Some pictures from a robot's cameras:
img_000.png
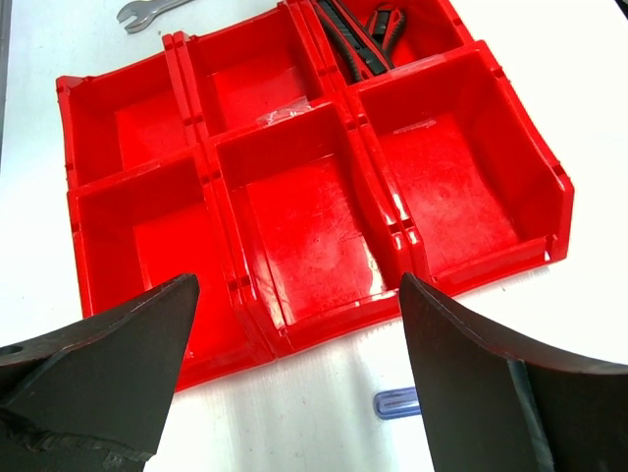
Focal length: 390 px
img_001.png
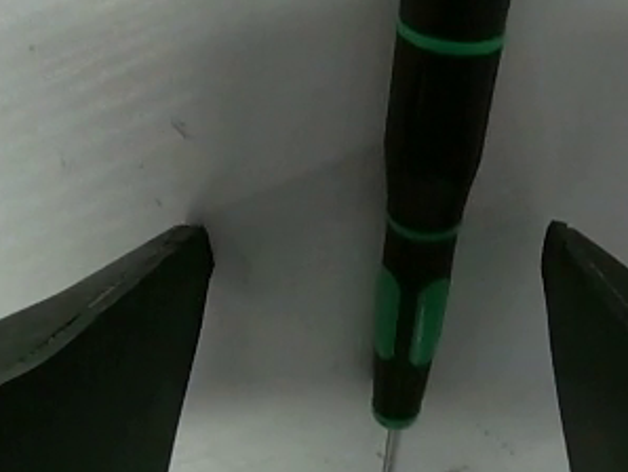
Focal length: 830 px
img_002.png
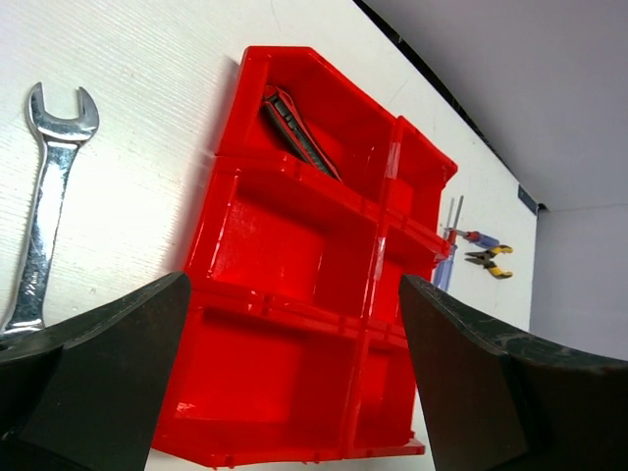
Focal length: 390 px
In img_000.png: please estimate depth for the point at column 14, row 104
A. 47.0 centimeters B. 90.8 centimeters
A. 47.0 centimeters
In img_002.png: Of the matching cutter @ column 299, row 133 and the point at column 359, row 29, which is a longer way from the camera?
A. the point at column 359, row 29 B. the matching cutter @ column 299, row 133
A. the point at column 359, row 29
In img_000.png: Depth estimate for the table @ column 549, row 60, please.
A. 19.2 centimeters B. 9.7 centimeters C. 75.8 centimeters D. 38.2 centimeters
D. 38.2 centimeters
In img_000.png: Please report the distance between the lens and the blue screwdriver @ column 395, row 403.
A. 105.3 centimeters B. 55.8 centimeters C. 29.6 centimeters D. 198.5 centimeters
C. 29.6 centimeters
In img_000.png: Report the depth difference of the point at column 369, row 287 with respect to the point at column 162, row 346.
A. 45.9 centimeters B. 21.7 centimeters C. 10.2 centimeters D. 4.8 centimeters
B. 21.7 centimeters
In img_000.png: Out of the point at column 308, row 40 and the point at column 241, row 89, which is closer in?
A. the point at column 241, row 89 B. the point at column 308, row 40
B. the point at column 308, row 40
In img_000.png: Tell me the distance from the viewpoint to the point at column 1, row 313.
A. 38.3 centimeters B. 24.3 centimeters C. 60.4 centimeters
A. 38.3 centimeters
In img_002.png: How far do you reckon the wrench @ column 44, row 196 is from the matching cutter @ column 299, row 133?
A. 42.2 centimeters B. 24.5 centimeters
B. 24.5 centimeters
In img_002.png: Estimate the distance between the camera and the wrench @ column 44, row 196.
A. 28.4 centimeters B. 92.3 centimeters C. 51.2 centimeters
A. 28.4 centimeters
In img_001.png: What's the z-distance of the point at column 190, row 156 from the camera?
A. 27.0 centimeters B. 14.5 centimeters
B. 14.5 centimeters
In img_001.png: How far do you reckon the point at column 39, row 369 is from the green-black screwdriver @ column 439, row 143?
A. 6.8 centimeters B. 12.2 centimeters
A. 6.8 centimeters
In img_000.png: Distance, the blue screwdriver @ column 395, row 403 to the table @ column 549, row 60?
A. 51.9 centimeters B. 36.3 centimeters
B. 36.3 centimeters
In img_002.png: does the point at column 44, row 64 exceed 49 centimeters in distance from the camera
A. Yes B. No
B. No
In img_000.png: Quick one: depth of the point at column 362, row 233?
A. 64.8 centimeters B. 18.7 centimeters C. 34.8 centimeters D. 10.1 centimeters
C. 34.8 centimeters
